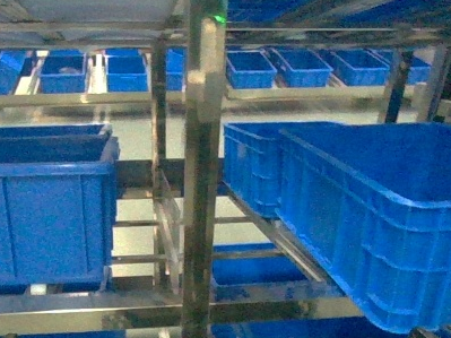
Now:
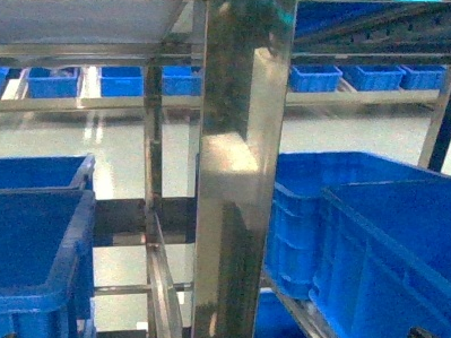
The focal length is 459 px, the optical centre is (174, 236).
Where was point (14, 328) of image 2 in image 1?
[80, 187]
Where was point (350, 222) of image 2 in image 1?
[297, 146]
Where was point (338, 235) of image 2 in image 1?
[291, 159]
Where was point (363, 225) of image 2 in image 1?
[303, 144]
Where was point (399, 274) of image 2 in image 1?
[321, 168]
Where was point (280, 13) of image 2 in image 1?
out of view
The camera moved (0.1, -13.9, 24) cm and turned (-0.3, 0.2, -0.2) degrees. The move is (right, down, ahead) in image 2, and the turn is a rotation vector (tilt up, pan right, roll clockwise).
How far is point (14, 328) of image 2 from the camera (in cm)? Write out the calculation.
In image 1: (80, 187)
Lens distortion: small
Corrected for the turn = (80, 187) rotated by (0.3, -0.2, 0.2) degrees = (78, 184)
Parallax in y = 184 - 328 = -144 px
Pixels from centre = 184 - 236 = -52 px
Depth = (focal length · move down - pixels from centre · move ahead) / parallax = (459 · (-13.9) - (-52) · 24) / (-144) = (-6380.1 - (-1248)) / (-144) = -5132.1 / (-144) = 35.6 cm
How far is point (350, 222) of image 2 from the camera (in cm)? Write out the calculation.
In image 1: (297, 146)
Lens distortion: small
Corrected for the turn = (297, 146) rotated by (0.3, -0.2, 0.2) degrees = (296, 144)
Parallax in y = 144 - 222 = -78 px
Pixels from centre = 144 - 236 = -92 px
Depth = (focal length · move down - pixels from centre · move ahead) / parallax = (459 · (-13.9) - (-92) · 24) / (-78) = (-6380.1 - (-2208)) / (-78) = -4172.1 / (-78) = 53.5 cm
